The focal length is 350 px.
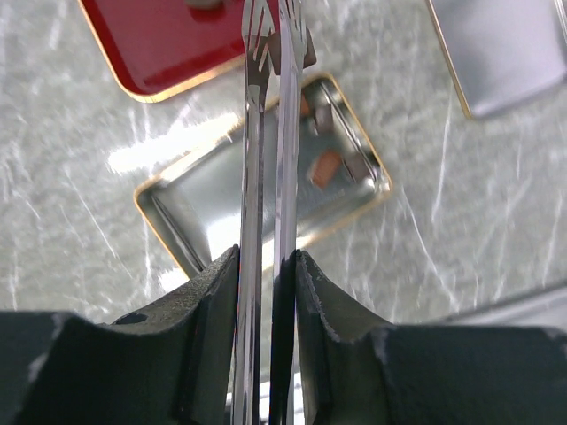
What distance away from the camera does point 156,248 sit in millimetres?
340

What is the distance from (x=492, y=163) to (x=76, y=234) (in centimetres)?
41.2

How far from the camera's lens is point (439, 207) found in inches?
13.46

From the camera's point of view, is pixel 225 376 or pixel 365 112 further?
pixel 365 112

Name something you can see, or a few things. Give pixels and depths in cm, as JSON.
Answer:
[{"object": "gold tin", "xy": [204, 208], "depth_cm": 33.3}]

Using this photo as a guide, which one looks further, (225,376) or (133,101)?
(133,101)

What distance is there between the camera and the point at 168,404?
6.3 centimetres

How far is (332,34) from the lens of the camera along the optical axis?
0.313m

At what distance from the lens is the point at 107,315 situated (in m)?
0.350

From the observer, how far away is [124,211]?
333 millimetres

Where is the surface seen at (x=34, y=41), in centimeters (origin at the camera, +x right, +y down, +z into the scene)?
(-22.2, -15.5, 30.6)

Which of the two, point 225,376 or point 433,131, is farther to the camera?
point 433,131

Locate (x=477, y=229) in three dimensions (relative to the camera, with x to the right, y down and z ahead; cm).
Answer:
(19.6, 1.5, 34.7)

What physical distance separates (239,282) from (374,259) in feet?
0.789

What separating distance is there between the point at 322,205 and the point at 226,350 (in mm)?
239

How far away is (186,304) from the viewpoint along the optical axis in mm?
85

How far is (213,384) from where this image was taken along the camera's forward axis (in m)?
0.089

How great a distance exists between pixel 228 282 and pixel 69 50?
12.35 inches
